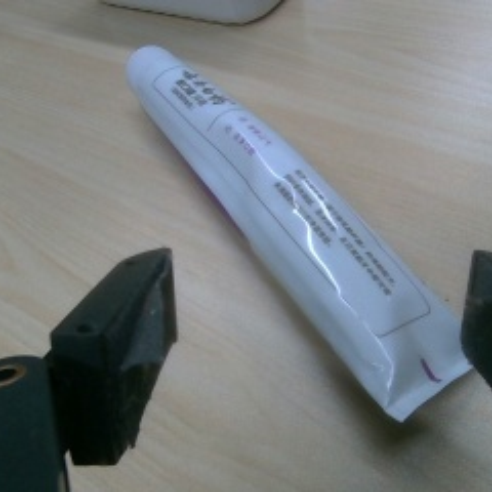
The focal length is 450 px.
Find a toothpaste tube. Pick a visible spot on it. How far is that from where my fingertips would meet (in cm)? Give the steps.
Where the fingertips would meet: at (313, 271), depth ≈ 11.2 cm
Toothpaste tube: at (296, 216), depth ≈ 13.6 cm
Forward = object depth - fingertip depth = 13.6 - 11.2 = 2.4 cm
Right of the fingertips ≈ -0.3 cm
Down from the fingertips ≈ -1.6 cm
Total distance = sqrt(forward^2 + right^2 + down^2) = sqrt(2.4^2 + (-0.3)^2 + (-1.6)^2) = 2.9 cm
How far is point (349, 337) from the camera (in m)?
0.119
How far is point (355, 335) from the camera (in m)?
0.118
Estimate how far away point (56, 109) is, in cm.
24.3
